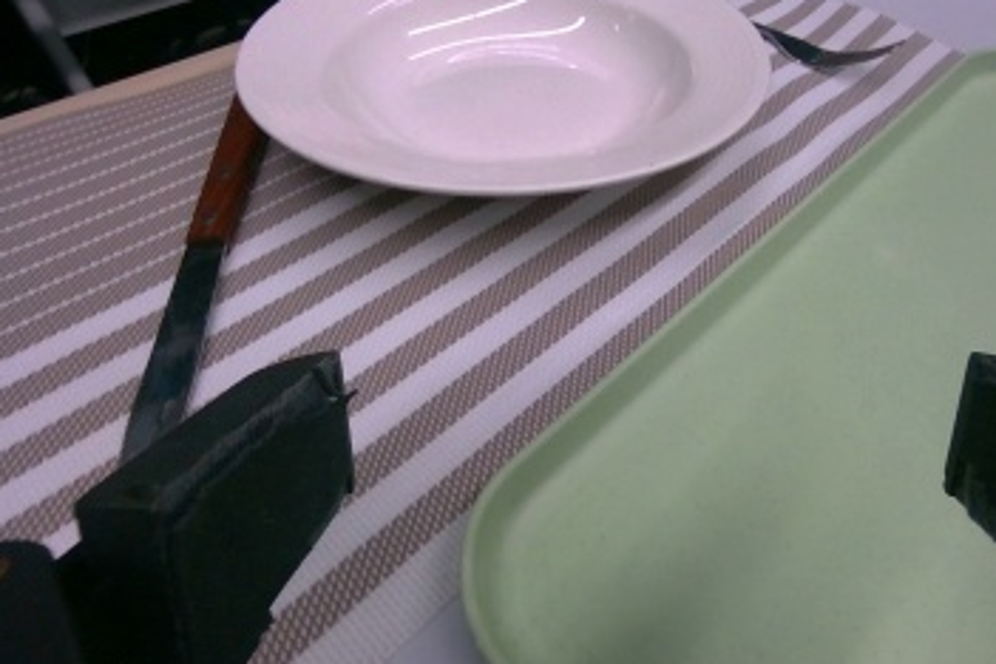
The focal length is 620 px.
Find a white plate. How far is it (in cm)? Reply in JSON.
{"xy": [441, 92], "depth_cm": 28.0}
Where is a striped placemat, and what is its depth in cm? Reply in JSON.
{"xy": [480, 302], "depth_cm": 20.7}
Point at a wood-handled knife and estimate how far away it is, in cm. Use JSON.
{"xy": [160, 401], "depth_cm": 17.4}
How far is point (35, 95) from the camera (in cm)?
131.9
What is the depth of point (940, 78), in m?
0.294
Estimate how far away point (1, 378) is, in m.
0.180
